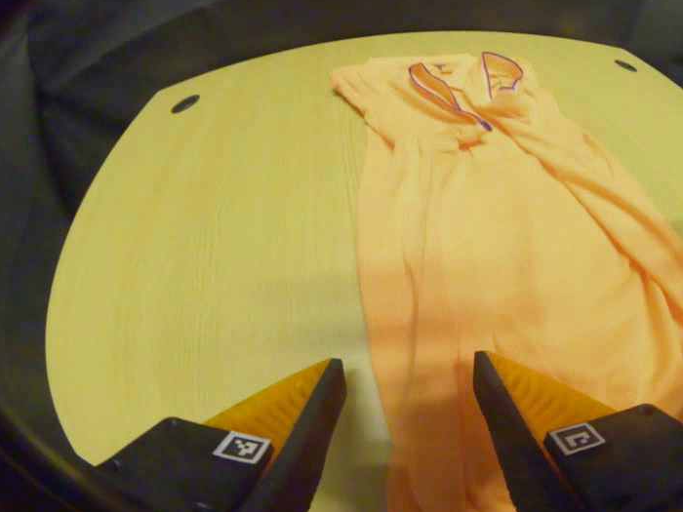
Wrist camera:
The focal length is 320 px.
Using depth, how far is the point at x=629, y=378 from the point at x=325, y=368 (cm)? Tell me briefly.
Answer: The point at x=629, y=378 and the point at x=325, y=368 sit about 19.6 cm from each other.
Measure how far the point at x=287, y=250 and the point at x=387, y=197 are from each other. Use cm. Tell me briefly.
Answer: From the point at x=287, y=250 to the point at x=387, y=197 it is 9.4 cm.
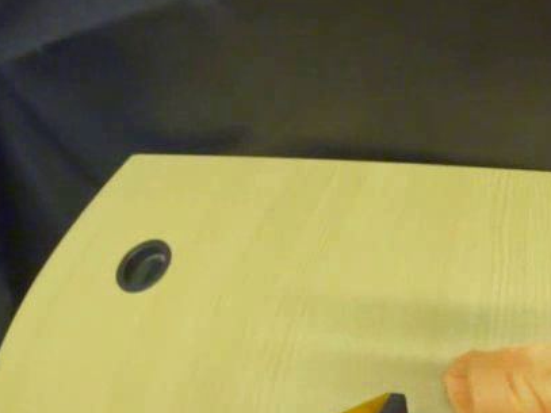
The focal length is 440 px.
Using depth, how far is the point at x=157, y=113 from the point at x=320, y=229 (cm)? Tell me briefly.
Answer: The point at x=157, y=113 and the point at x=320, y=229 sit about 21.6 cm from each other.
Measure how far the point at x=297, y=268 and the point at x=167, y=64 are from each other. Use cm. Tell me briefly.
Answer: From the point at x=297, y=268 to the point at x=167, y=64 it is 22.9 cm.
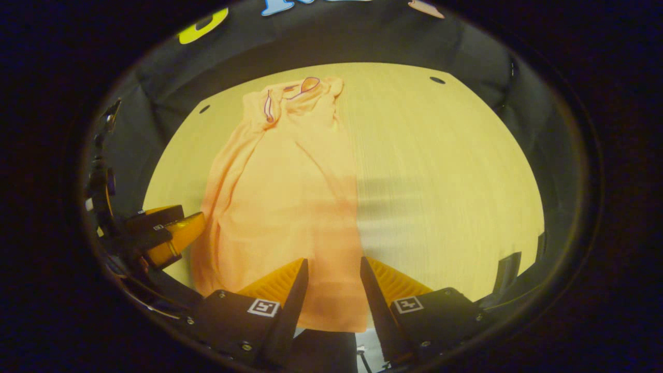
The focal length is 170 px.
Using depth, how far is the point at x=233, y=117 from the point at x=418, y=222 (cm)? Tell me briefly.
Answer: The point at x=233, y=117 and the point at x=418, y=222 sit about 45.1 cm from each other.
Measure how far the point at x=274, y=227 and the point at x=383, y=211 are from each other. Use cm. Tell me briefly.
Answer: From the point at x=274, y=227 to the point at x=383, y=211 it is 12.3 cm.
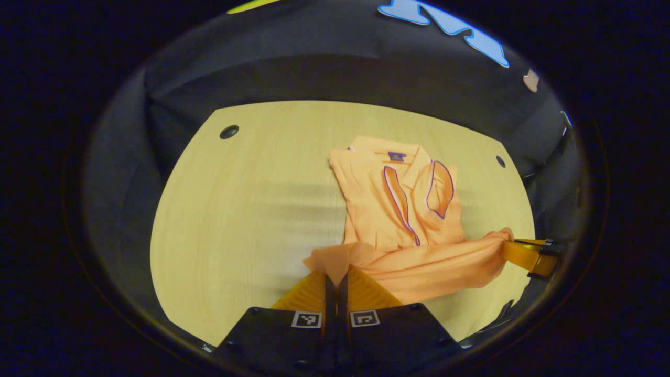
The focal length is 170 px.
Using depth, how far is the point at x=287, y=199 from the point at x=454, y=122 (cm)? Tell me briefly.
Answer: The point at x=287, y=199 and the point at x=454, y=122 sit about 60.5 cm from each other.
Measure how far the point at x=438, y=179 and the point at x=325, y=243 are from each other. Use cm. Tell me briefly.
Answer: From the point at x=438, y=179 to the point at x=325, y=243 it is 29.6 cm.
